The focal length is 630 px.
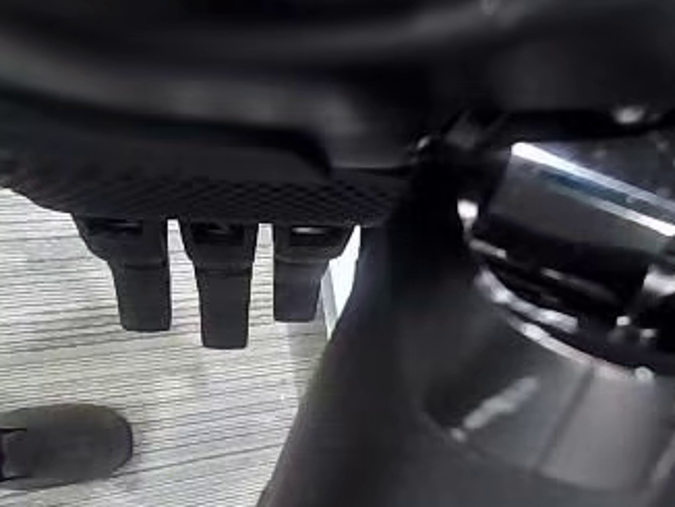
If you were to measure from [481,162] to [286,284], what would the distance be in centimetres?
8.3

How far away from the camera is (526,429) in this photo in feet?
0.221

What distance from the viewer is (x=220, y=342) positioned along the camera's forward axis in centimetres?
19.0

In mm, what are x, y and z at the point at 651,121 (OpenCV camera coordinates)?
(30, -12, 66)

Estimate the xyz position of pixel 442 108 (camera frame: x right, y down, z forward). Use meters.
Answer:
(0.010, -0.013, 0.063)

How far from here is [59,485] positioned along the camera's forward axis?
0.499 metres

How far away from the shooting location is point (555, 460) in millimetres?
69

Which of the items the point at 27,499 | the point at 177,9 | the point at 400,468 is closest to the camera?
the point at 177,9

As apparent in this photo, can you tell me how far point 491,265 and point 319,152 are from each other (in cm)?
2.2

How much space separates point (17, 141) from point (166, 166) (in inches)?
0.63

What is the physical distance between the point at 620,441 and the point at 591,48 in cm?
4.0

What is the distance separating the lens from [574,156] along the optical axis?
0.067 m

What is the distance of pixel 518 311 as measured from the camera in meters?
0.066

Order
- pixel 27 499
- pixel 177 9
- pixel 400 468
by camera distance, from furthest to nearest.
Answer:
pixel 27 499 > pixel 400 468 > pixel 177 9

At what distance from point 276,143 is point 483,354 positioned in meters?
0.031

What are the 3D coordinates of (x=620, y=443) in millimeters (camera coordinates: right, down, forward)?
(31, 21, 68)

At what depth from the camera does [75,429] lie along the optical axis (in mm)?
502

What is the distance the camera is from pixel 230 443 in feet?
1.980

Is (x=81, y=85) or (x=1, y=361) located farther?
(x=1, y=361)

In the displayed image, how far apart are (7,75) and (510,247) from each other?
0.172 feet

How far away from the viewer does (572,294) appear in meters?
0.072

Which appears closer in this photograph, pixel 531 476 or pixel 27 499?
pixel 531 476

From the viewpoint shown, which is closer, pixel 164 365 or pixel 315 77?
pixel 315 77
